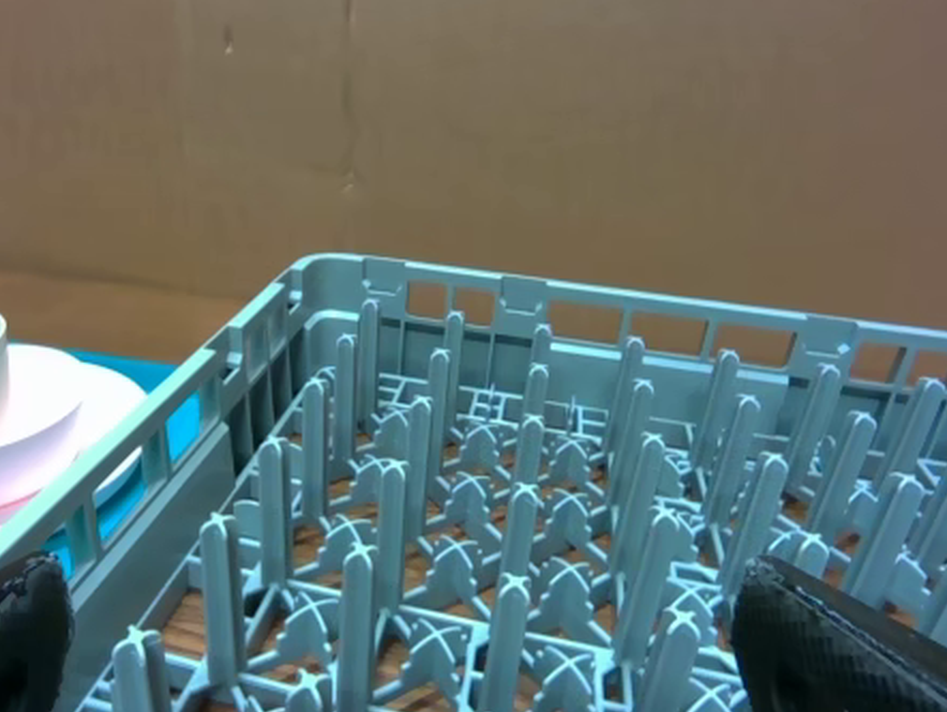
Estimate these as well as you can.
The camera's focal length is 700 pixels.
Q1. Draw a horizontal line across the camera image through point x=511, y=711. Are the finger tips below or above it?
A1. above

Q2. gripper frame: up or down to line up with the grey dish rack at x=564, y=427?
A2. down

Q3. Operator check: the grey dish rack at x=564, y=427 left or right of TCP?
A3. right

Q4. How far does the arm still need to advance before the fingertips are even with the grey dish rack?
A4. 320 mm

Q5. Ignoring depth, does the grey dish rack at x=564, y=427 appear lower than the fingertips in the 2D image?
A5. no

